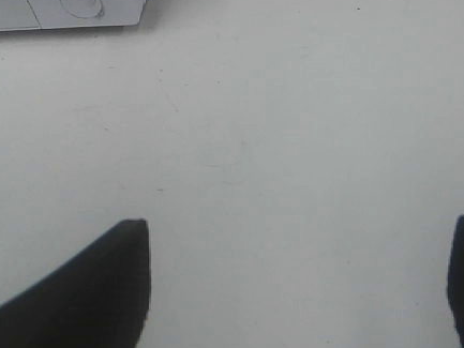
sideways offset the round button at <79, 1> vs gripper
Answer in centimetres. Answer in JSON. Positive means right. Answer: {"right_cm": -19.1}
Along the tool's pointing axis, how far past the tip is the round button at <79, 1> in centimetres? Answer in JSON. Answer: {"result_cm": 39.8}
